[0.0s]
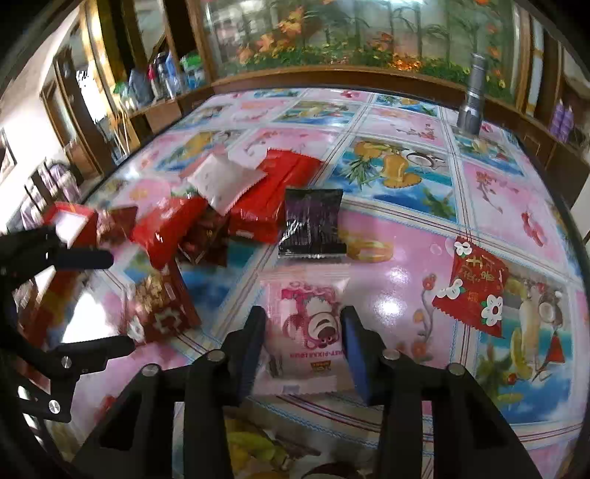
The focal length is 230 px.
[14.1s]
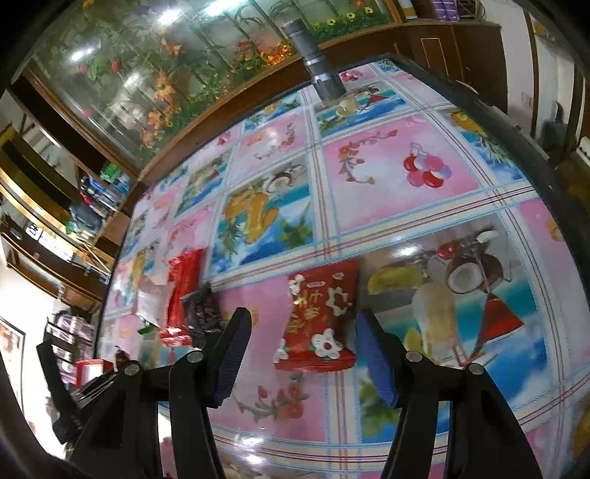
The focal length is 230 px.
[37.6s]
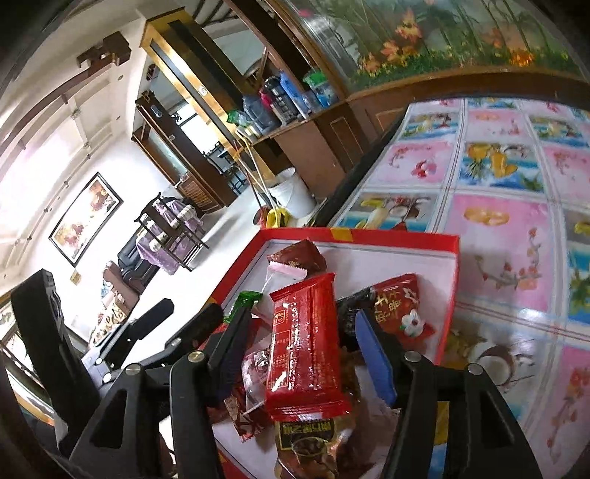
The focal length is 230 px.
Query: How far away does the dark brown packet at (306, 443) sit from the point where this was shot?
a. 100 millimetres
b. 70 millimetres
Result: a.
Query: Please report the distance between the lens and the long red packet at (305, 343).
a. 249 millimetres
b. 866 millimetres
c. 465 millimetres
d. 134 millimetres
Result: d.
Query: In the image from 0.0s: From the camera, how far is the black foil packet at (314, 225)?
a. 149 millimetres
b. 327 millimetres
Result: a.
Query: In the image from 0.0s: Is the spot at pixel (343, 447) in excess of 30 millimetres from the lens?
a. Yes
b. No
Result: a.
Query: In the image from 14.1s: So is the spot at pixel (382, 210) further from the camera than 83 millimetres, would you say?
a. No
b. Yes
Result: b.
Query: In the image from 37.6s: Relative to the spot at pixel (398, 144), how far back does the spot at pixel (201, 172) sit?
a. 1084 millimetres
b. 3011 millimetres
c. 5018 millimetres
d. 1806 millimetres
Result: b.
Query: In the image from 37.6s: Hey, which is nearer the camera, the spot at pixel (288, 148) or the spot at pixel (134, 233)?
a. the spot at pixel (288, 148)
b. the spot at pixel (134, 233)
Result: a.
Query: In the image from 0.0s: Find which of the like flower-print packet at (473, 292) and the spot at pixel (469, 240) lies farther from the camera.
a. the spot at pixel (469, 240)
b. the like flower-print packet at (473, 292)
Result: a.
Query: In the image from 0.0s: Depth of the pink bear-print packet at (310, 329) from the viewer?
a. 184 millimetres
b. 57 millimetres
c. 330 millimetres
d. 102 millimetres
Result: d.
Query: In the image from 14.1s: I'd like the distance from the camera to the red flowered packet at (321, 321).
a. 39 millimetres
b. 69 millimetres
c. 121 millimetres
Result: c.
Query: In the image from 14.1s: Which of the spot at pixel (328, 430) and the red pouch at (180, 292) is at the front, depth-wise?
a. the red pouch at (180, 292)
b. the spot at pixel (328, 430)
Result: b.
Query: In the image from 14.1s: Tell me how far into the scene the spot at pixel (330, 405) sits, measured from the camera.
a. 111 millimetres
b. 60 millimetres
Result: a.
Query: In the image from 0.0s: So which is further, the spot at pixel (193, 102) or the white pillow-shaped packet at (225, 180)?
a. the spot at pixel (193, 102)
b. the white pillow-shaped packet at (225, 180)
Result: a.
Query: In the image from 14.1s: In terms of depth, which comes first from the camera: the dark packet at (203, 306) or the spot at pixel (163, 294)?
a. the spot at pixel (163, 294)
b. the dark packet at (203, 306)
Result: b.
